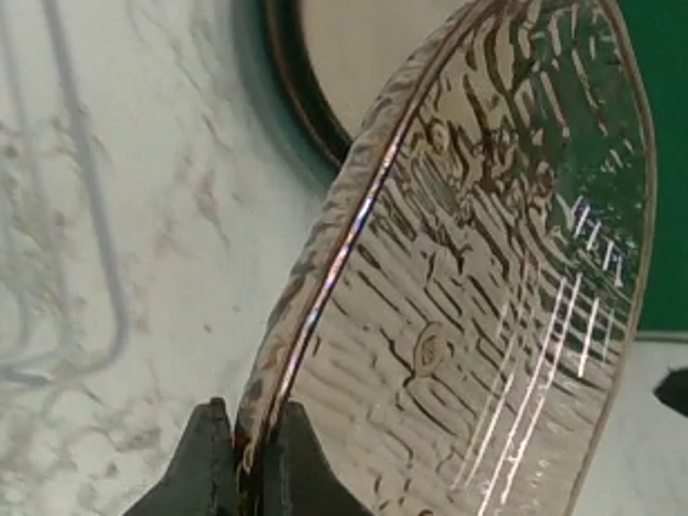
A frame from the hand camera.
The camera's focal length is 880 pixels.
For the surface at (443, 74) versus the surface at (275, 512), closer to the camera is the surface at (275, 512).
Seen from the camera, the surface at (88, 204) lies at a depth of 42.8 centimetres.
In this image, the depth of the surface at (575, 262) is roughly 22.1 centimetres.
